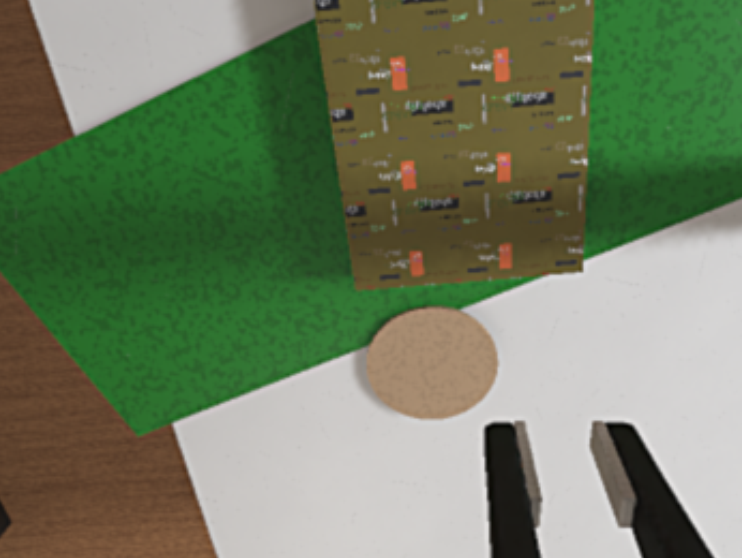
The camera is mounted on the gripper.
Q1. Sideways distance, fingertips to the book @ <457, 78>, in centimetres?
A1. 1.3 centimetres left, more or less.

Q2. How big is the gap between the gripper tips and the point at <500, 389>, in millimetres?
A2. 350 millimetres away.

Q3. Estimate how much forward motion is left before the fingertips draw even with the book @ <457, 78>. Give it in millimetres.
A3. The book @ <457, 78>: 259 millimetres.

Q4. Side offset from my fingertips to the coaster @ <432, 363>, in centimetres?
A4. 2.8 centimetres left, approximately.

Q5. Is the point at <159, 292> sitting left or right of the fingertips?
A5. left

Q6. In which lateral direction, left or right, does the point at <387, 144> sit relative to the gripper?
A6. Left, no doubt.

